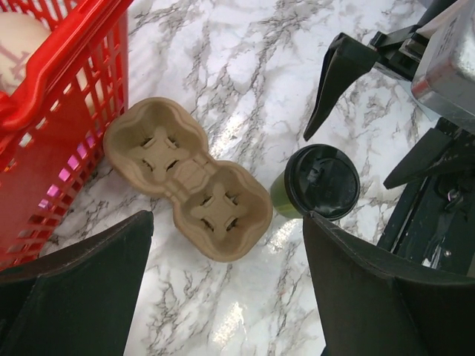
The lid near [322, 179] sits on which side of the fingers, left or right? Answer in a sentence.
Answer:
I'd say right.
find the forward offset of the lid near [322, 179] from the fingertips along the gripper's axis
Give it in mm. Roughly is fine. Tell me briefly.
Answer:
Roughly 126 mm ahead of the tips.
